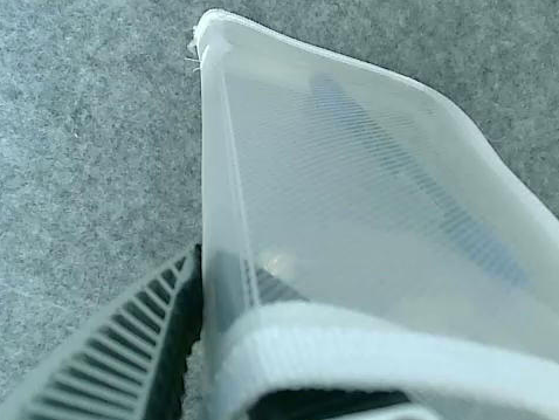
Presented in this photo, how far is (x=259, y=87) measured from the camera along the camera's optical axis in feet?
0.79

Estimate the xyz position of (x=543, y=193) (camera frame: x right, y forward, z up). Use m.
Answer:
(0.141, 0.289, 0.009)

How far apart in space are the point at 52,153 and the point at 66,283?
6.1 centimetres

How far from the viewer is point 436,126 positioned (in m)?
0.27

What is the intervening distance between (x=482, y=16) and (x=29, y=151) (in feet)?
0.75

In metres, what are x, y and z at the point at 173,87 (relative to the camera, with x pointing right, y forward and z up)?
(-0.049, 0.244, 0.057)

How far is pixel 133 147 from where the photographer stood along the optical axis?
244 millimetres

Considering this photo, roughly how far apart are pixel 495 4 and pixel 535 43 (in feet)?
0.10

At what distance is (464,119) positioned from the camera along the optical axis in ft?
0.91

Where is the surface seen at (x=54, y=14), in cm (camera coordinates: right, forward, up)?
(-9.9, 22.9, 8.6)

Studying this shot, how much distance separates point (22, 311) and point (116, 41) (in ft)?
0.43

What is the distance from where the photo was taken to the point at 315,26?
0.834ft

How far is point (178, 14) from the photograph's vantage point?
24.1 centimetres

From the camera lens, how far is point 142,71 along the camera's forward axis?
240mm

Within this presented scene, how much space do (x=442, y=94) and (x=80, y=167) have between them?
181mm

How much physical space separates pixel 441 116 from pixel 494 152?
36mm

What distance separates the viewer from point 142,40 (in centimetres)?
23.8

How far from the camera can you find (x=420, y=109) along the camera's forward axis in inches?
10.43
